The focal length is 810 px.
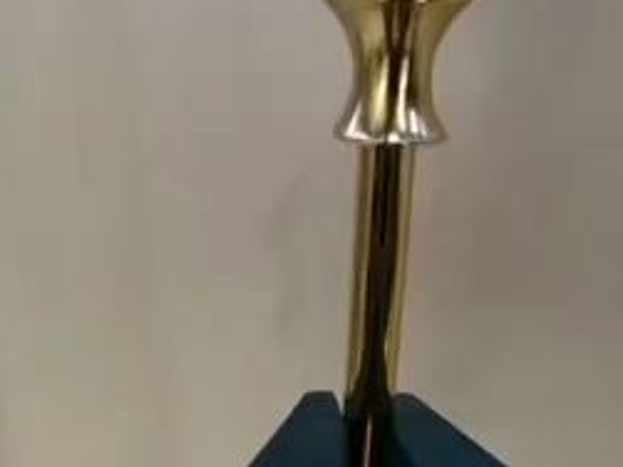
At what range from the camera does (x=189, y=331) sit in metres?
0.155

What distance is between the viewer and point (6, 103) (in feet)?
0.529

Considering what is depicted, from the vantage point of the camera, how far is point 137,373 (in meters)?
0.161

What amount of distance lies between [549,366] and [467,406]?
0.016m

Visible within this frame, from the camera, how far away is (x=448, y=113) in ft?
0.433

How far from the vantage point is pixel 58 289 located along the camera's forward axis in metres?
0.165

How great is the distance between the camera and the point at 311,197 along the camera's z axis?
142 millimetres

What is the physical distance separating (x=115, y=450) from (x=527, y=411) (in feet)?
0.282

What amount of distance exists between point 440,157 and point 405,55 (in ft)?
0.130

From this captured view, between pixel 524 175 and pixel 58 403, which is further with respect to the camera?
pixel 58 403

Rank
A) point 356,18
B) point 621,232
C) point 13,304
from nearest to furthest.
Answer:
point 356,18, point 621,232, point 13,304

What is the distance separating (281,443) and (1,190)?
0.105 m

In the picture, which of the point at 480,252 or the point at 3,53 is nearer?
the point at 480,252

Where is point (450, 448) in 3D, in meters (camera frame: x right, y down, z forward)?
(0.015, 0.023, 0.085)

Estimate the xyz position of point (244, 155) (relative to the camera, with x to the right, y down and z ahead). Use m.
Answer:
(-0.012, -0.014, 0.145)

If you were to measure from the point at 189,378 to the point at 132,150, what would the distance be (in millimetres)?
46

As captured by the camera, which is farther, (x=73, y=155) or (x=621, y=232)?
(x=73, y=155)

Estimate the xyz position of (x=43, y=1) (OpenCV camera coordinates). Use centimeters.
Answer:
(-5.1, -4.4, 15.4)

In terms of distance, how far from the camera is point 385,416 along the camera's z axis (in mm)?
96

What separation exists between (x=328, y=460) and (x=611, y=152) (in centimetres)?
7.1

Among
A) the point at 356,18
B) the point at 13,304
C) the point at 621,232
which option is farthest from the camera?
the point at 13,304

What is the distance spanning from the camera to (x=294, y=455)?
0.083m

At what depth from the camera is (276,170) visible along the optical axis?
0.471ft
